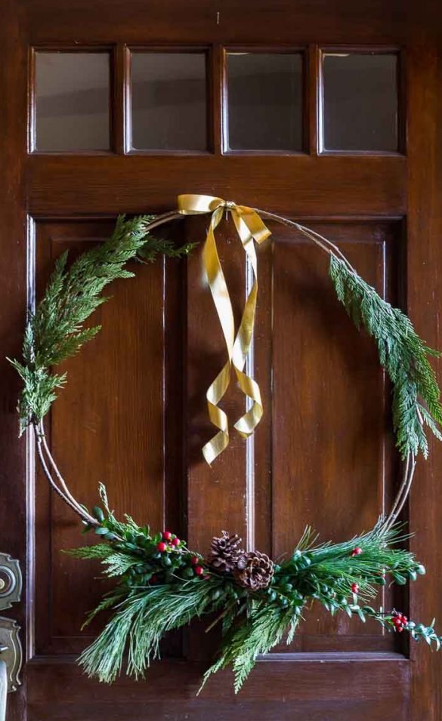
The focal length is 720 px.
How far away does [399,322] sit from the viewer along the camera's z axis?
1.11m

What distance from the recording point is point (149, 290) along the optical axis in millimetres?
1145

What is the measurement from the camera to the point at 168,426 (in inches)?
45.1

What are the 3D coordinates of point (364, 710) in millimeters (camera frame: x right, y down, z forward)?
(226, 551, 1133)

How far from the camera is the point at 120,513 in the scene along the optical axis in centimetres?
114

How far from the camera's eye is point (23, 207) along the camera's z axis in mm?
1138

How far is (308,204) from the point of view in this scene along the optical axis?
45.0 inches

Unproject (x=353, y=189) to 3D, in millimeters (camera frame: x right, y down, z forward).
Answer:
(210, -273, 1147)

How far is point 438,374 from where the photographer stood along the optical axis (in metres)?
1.15

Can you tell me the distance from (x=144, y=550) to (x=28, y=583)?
214mm

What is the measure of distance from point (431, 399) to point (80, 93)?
2.41 ft

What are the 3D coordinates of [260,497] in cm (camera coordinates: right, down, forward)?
(6, 22, 115)

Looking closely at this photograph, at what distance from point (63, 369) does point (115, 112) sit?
0.41m

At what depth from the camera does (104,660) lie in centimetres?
102

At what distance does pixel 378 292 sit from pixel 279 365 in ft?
0.65

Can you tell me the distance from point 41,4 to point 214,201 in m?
0.42

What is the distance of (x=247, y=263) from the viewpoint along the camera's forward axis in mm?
1145

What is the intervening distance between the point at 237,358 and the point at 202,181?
29 cm
